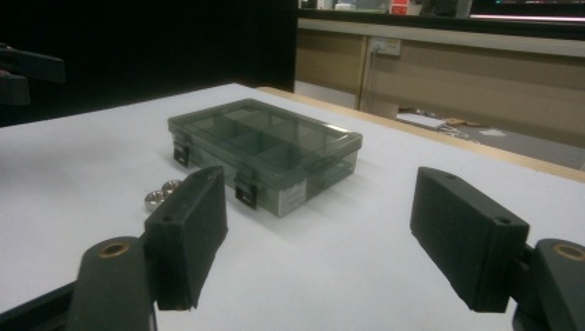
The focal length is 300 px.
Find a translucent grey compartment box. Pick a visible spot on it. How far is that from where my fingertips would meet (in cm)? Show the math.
Where the fingertips would meet: at (315, 183), depth ≈ 11.2 cm
Translucent grey compartment box: at (284, 155), depth ≈ 31.0 cm
Ahead = object depth − fingertip depth = 31.0 − 11.2 = 19.8 cm
Right of the fingertips ≈ -1.6 cm
Down from the fingertips ≈ -1.8 cm
Distance = √(ahead² + right² + down²) = √(19.8² + (-1.6)² + (-1.8)²) = 19.9 cm
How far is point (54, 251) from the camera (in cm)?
23.1
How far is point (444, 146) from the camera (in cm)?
42.7
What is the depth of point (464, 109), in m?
1.539
